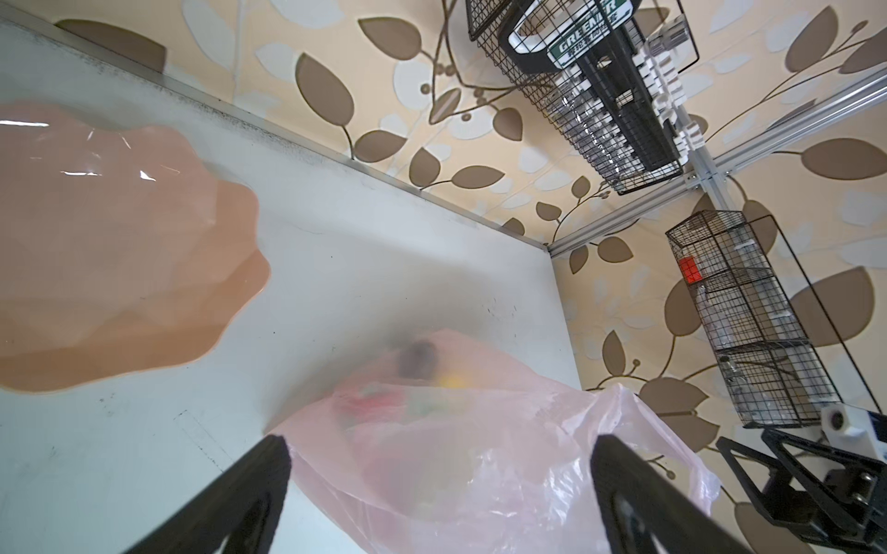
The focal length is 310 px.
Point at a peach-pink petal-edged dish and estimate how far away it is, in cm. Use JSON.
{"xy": [119, 264], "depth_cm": 31.0}
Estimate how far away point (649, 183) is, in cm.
46.6
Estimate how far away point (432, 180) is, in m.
0.674
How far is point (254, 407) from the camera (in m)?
0.353
